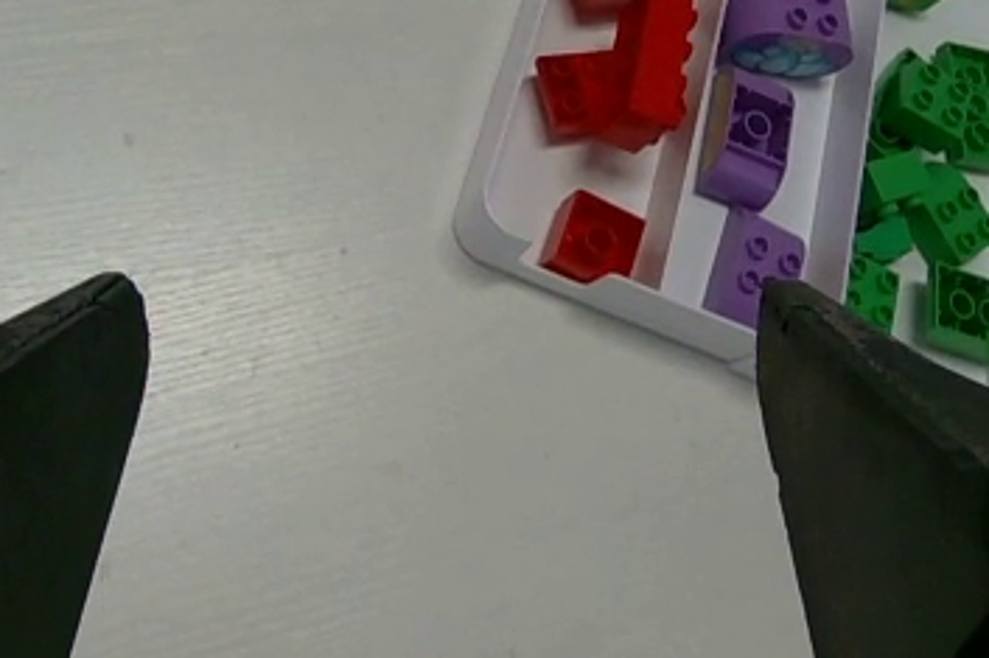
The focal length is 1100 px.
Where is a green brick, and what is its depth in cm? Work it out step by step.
Pixel: (951, 225)
Edge pixels: (925, 187), (970, 255)
Size in the image = √((970 − 925)² + (255 − 187)²) = 82 px
Physical size ≈ 3.6 cm
Depth = focal length × physical size / size in the image = 1100 × 3.6 / 82 = 48.3 cm
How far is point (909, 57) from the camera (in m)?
0.539
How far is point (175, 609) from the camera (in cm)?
36.0
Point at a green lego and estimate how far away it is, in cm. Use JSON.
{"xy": [970, 315], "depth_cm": 48.2}
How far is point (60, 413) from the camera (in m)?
0.120
